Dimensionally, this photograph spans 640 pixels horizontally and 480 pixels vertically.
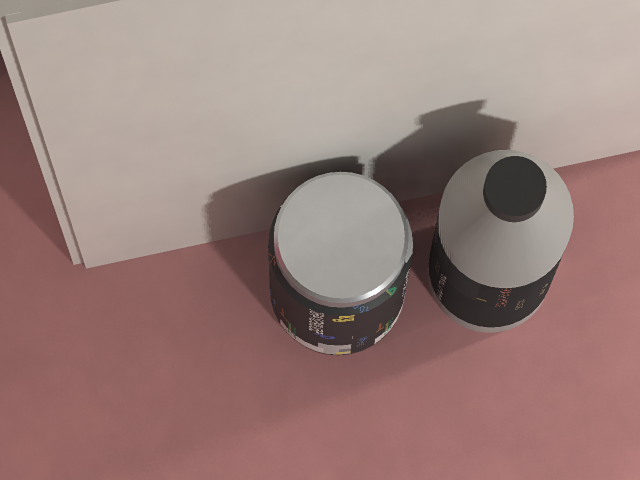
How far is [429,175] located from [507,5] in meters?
0.287

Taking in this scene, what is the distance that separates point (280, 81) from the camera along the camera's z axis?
4.300ft

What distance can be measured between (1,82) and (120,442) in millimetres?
214

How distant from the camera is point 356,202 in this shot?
57.37 inches

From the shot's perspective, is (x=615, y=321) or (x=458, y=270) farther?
(x=615, y=321)

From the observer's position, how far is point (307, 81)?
1321 mm

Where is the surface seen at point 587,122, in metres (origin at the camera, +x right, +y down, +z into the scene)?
(0.140, -0.062, 1.514)

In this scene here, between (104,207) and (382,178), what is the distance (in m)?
0.160

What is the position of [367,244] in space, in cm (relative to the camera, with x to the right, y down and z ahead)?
(2.4, 0.2, 145.2)

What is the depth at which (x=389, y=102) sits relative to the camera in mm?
1388

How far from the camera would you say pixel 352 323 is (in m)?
1.486

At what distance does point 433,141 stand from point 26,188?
248 mm

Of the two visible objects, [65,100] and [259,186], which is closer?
[65,100]

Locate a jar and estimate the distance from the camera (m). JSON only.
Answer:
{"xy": [339, 263], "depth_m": 1.450}

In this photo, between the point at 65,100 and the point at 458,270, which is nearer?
the point at 65,100

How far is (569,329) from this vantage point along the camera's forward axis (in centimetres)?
158.0

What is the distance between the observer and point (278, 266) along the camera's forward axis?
4.812 ft

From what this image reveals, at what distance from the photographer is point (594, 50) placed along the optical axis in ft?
4.523
